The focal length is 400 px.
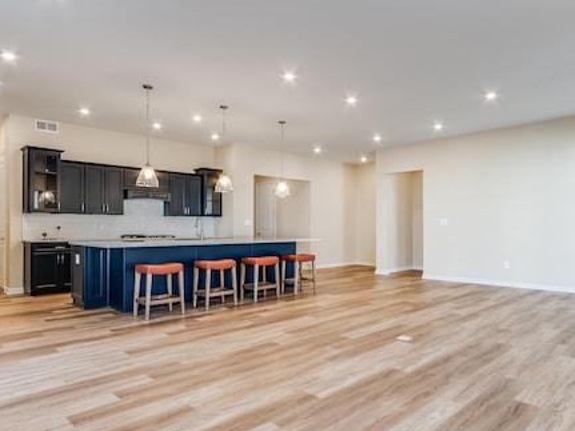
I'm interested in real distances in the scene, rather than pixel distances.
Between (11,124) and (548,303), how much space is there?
866 cm

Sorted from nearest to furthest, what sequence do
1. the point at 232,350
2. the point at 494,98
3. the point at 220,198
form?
the point at 232,350 < the point at 494,98 < the point at 220,198

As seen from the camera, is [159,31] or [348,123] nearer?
[159,31]

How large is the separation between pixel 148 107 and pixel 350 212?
6.26 metres

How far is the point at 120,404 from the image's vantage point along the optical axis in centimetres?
255

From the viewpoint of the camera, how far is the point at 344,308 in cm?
523

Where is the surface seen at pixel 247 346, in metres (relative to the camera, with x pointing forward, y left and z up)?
(3.69, 0.35, -1.20)

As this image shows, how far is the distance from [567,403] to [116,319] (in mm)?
4570

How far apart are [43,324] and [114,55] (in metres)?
3.01

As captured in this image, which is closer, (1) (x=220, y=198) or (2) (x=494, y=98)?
(2) (x=494, y=98)

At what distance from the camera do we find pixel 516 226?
6747mm

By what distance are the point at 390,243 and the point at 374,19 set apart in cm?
631

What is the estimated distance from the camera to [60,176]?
277 inches

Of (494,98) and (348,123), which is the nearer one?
(494,98)

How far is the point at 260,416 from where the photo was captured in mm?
2308

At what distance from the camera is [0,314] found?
5.29m

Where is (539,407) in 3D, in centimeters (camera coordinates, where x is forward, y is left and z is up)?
(227, -155, -118)

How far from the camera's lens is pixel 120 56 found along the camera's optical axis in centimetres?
447

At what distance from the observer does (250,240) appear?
6411 mm

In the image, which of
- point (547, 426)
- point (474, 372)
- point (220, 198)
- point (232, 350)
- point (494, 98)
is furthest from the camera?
point (220, 198)

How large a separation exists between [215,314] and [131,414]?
2.68 m

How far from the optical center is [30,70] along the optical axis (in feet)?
16.2

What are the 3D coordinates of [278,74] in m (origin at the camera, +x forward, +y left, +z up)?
(4.77, 0.08, 1.63)
